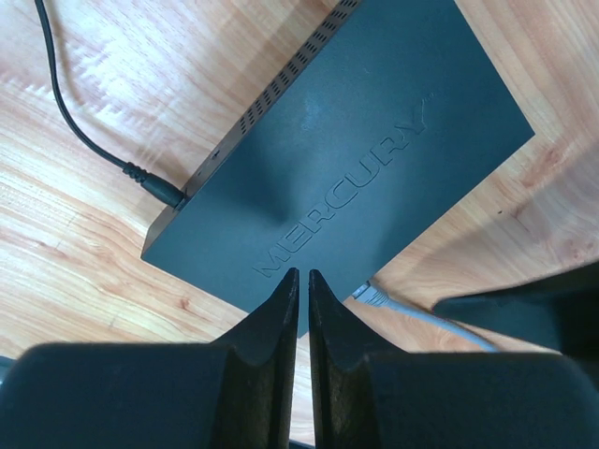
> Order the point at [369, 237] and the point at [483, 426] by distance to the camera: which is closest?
the point at [483, 426]
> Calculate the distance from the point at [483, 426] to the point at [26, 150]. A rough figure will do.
18cm
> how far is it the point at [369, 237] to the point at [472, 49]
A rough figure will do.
9cm
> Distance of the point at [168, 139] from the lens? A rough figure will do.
16cm
